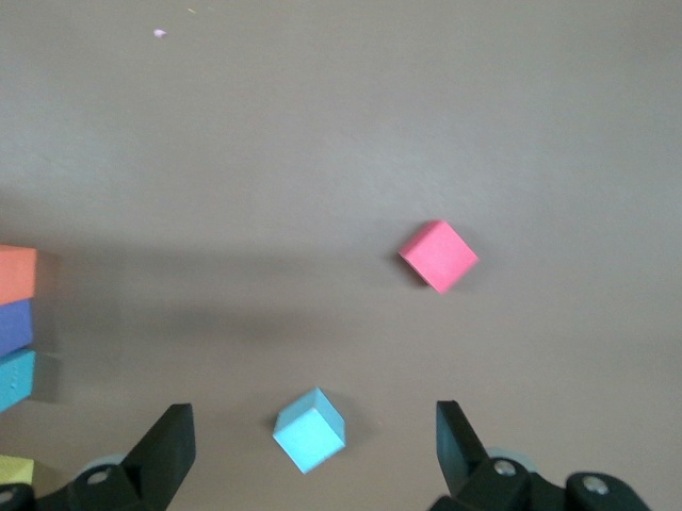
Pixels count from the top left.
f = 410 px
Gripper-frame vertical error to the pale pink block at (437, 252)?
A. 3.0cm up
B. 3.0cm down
A
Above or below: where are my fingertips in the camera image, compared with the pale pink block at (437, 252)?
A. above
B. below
B
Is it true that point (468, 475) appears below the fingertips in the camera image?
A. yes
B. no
A
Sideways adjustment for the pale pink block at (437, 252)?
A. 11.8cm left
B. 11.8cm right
B
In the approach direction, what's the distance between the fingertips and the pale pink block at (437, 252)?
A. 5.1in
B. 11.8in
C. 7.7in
B
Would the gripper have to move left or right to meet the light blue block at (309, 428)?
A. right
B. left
B
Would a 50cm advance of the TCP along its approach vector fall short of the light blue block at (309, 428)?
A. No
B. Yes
A
